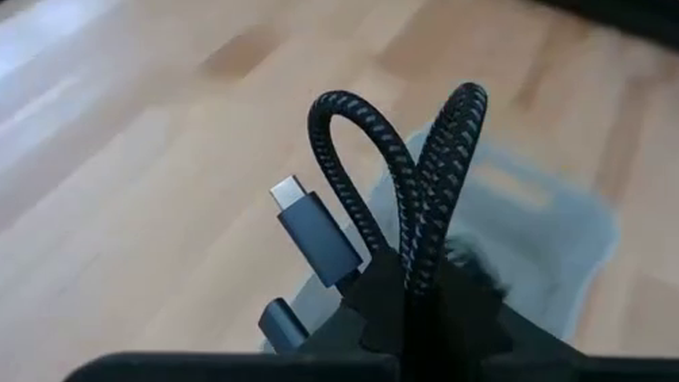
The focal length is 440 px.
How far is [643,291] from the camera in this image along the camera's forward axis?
0.309m

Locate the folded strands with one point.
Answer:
(411, 253)

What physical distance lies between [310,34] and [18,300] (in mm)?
358

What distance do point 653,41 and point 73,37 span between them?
649 millimetres

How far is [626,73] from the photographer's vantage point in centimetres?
45.7

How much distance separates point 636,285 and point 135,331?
35.9cm

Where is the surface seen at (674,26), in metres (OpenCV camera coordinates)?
(0.384, -0.189, 0.478)

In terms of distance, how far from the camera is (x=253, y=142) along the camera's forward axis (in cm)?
39.3

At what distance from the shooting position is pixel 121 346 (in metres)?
0.291

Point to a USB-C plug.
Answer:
[311,225]

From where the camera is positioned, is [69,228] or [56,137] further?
[56,137]

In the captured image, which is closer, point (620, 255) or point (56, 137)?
point (620, 255)

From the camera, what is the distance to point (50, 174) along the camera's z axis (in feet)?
1.214

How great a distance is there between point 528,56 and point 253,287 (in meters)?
0.381

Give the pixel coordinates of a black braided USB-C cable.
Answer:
(394, 171)

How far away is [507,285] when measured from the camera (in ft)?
1.011

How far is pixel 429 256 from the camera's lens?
0.087 metres

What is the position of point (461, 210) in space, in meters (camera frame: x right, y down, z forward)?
(0.094, 0.015, 0.331)

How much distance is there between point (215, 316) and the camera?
0.302 metres

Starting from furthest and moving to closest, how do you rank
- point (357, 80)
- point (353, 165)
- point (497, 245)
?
1. point (357, 80)
2. point (353, 165)
3. point (497, 245)
